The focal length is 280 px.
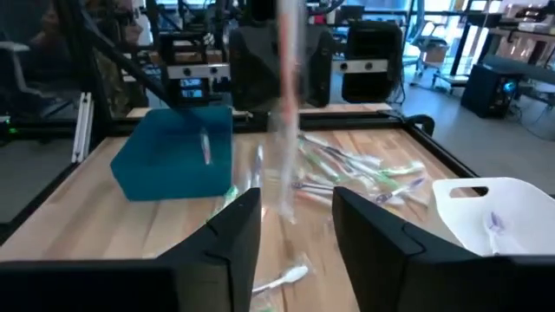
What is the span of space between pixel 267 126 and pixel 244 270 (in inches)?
24.39

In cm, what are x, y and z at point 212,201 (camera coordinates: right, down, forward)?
(-10.1, 7.7, 45.1)

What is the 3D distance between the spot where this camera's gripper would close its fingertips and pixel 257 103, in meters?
0.105

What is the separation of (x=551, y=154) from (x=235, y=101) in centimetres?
302.9

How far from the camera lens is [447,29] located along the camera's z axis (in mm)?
3808

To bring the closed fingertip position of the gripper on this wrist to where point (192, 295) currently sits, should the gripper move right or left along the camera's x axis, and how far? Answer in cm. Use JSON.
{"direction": "left", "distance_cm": 2.2}

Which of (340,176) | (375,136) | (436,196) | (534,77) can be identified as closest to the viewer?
(436,196)

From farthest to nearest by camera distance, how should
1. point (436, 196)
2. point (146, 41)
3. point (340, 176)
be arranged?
point (146, 41)
point (340, 176)
point (436, 196)

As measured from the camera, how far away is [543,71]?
8.407 feet

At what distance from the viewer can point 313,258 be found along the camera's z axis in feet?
1.169

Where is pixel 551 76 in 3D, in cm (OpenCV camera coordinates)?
(247.8, -68.8, 251.6)

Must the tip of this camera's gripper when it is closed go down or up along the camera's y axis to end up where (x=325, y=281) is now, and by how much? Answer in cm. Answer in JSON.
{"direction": "down", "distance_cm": 13.0}

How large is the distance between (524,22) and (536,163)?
65.60 inches

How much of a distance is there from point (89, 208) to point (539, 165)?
279.8 centimetres

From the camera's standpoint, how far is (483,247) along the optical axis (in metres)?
0.356

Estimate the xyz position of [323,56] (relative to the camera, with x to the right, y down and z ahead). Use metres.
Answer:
(0.034, -0.068, 0.199)

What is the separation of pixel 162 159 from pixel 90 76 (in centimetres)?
23.2

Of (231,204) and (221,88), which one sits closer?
(231,204)

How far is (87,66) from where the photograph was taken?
0.568 meters

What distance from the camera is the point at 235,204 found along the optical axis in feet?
0.292

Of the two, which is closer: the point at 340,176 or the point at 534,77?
the point at 340,176

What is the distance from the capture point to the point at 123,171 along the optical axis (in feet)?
1.357

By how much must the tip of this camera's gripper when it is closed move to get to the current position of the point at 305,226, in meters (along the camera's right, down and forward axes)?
(0.033, 0.086, 0.297)

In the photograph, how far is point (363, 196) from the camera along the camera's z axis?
44.3 centimetres

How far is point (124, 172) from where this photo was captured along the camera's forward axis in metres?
0.415

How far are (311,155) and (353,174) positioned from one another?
0.100 m

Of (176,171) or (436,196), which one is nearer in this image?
(436,196)
